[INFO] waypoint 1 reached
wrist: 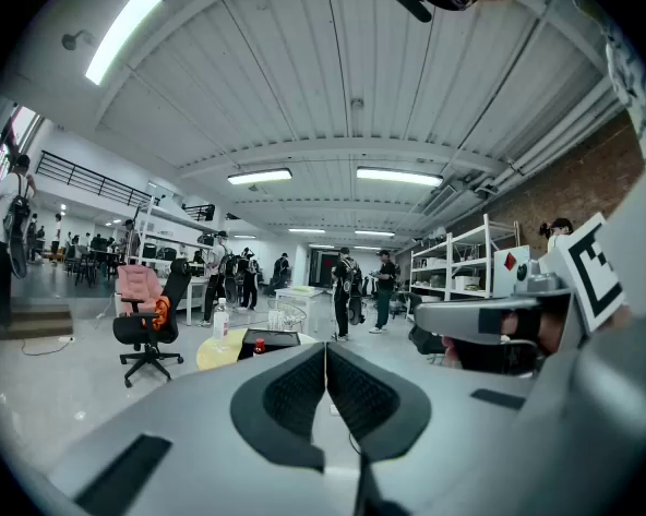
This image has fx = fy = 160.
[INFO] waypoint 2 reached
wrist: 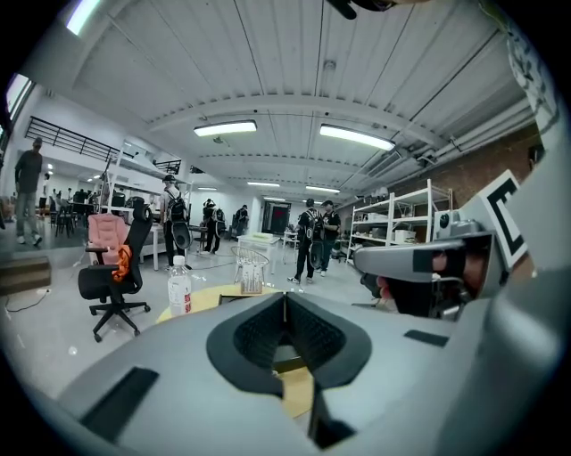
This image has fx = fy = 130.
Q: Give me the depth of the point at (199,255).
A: 3.10m
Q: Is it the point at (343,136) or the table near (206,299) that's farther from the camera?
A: the point at (343,136)
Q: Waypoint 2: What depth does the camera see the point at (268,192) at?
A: 4.81m
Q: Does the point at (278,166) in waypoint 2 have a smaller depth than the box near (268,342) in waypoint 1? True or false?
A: false
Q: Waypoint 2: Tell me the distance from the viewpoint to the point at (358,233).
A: 3.92m
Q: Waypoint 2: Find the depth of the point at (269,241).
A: 2.14m
